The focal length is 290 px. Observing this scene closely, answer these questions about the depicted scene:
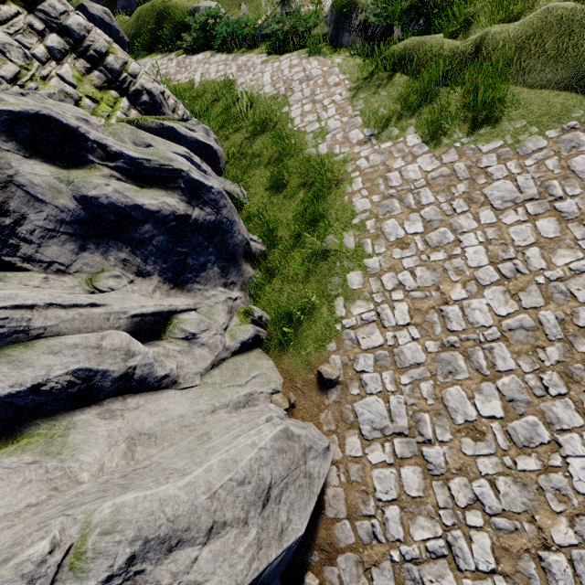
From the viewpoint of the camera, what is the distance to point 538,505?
322 cm

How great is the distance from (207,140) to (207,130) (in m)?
0.48

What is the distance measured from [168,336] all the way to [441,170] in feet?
16.9

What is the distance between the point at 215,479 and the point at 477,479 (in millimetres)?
3176

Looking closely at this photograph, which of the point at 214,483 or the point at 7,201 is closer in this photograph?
the point at 214,483

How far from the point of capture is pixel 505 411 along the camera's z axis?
141 inches

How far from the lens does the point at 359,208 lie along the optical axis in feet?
17.5

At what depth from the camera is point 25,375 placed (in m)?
2.33

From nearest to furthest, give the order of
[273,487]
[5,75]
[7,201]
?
[273,487], [7,201], [5,75]

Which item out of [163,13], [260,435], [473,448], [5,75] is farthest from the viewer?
[163,13]

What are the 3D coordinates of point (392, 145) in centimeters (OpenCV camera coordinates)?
(198, -291, 579)

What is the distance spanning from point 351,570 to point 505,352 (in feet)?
10.8

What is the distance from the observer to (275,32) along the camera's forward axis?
10.9 meters

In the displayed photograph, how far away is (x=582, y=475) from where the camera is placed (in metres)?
3.18

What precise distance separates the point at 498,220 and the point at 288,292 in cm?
341

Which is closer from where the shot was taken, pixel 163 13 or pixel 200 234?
pixel 200 234

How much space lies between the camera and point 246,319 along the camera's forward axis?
14.8ft

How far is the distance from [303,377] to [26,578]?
3.32 meters

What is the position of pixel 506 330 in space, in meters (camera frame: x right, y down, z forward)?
(2.83, 0.50, 3.86)

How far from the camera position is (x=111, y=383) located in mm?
2791

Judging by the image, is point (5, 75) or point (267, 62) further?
point (267, 62)

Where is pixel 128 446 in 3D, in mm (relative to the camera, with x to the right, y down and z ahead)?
(-1455, 1366, 2594)

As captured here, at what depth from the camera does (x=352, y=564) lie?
3549 millimetres
